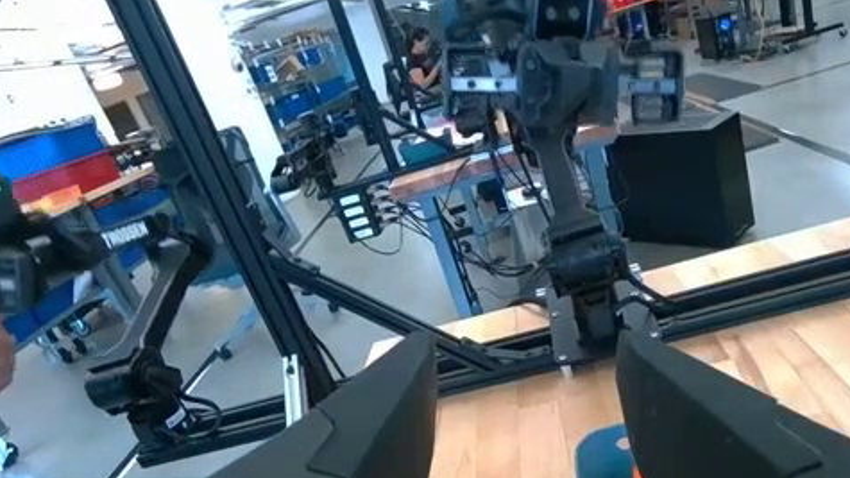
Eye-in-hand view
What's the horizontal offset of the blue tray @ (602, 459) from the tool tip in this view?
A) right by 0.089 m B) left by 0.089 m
A)
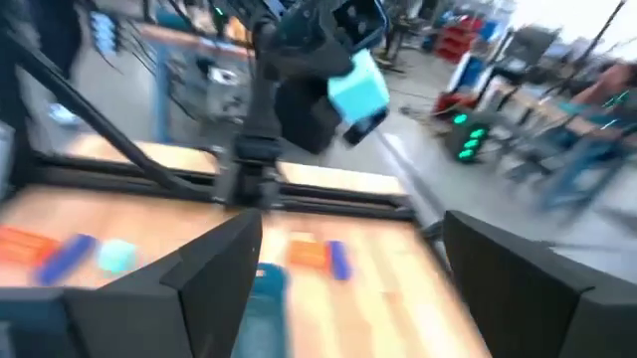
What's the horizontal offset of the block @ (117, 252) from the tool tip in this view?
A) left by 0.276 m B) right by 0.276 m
A)
